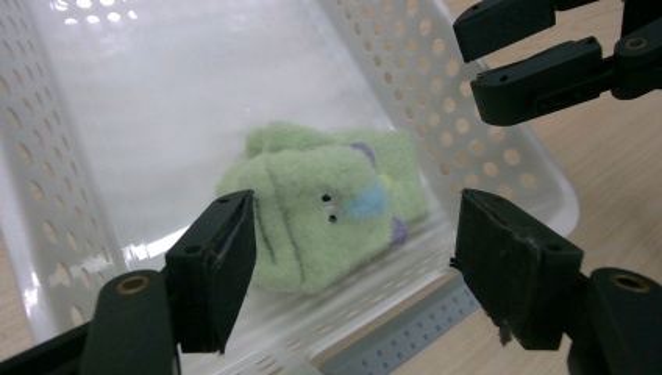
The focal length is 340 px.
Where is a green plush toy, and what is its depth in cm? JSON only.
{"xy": [334, 183], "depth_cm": 15.6}
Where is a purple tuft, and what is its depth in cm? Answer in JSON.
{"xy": [359, 146], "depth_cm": 18.6}
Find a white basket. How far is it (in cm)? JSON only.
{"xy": [144, 82], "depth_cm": 21.0}
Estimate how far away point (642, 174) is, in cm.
31.0
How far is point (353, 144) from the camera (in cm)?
18.6
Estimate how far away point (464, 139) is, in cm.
20.2
